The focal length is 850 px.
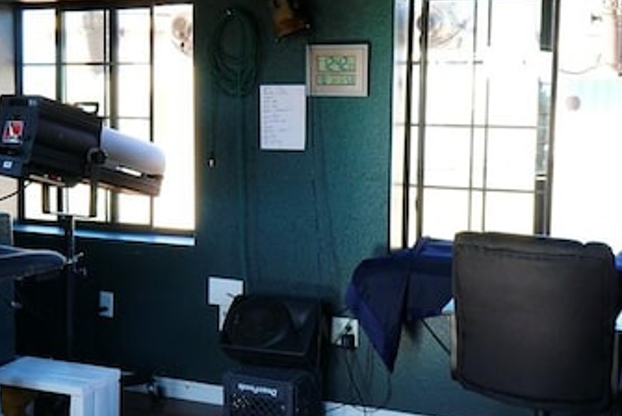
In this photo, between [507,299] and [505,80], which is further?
[505,80]

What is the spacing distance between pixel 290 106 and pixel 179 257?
917 mm

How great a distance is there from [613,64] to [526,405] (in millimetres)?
1546

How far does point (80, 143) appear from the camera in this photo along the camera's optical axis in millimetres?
3189

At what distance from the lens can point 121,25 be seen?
4268 millimetres

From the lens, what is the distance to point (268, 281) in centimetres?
393

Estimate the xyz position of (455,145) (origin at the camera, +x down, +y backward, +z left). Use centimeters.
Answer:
(-27, -372, -63)

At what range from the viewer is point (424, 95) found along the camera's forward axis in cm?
375

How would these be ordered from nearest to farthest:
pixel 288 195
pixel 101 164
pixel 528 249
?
pixel 528 249
pixel 101 164
pixel 288 195

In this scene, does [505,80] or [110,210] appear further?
[110,210]

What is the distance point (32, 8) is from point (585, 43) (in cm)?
278

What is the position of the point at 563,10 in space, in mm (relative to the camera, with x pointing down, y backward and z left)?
(-815, -3493, -1040)

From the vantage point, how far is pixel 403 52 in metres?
3.70

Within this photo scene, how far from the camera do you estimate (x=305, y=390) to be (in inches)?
140

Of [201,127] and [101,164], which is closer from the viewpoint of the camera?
[101,164]

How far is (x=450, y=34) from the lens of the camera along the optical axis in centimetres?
370

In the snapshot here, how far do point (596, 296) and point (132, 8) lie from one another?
2.72m

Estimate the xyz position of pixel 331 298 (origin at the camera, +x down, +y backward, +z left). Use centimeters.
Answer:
(40, -382, -9)

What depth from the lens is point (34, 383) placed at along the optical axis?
3.44m

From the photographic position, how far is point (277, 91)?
380 centimetres

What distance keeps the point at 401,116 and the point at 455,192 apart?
0.41 m

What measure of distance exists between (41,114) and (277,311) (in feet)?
4.30

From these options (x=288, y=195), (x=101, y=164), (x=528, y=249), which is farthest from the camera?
(x=288, y=195)
